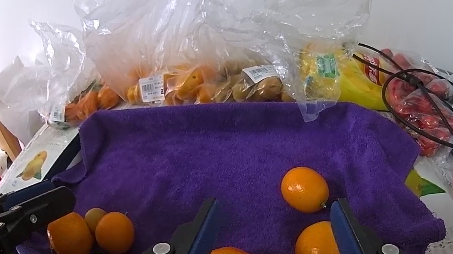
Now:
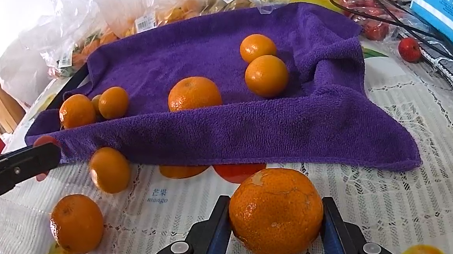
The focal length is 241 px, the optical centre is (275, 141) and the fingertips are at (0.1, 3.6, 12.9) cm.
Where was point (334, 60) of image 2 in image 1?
[412, 244]
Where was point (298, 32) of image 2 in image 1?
[350, 156]
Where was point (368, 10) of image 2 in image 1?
[425, 119]
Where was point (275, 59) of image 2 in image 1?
[331, 232]
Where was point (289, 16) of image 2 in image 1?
[334, 120]
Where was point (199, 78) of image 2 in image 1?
[233, 251]
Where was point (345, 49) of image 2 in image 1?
[429, 235]
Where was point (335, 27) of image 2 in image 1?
[391, 148]
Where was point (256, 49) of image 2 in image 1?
[302, 191]
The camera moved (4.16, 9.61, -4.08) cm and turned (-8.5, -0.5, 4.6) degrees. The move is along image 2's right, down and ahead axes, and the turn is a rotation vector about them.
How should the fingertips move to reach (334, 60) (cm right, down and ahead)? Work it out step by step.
Match in image 1: (412, 244)
Lens distortion: too large to triangulate
Estimated depth ≈ 16.3 cm
Right of the camera ≈ 4.2 cm
Down from the camera ≈ -5.9 cm
Offset = (right, down, depth) - fingertips = (4.2, -5.9, 16.3) - (0.1, 3.6, 12.9) = (4.1, -9.5, 3.4) cm
Between the fingers? no
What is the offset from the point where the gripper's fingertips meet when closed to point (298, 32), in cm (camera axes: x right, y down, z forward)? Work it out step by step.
Match in image 1: (350, 156)
Lens distortion: too large to triangulate
Estimated depth ≈ 24.2 cm
Right of the camera ≈ 2.4 cm
Down from the camera ≈ -12.0 cm
Offset = (right, down, depth) - fingertips = (2.4, -12.0, 24.2) - (0.1, 3.6, 12.9) = (2.3, -15.6, 11.3) cm
Between the fingers? no
